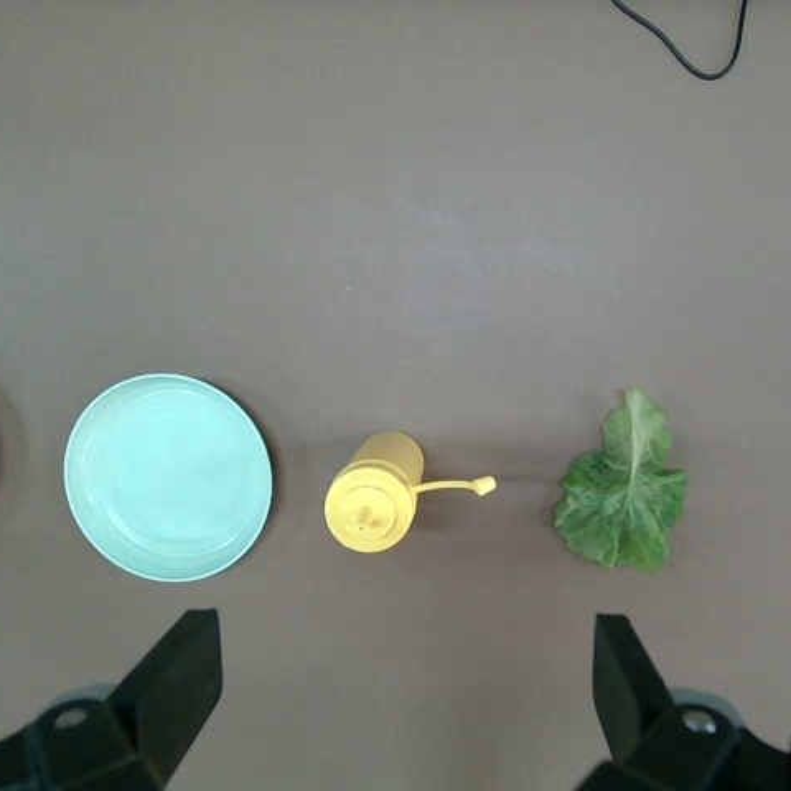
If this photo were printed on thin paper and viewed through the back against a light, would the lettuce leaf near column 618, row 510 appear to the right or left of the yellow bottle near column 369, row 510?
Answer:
left
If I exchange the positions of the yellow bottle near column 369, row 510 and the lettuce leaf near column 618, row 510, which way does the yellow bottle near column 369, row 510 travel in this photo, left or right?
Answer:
right
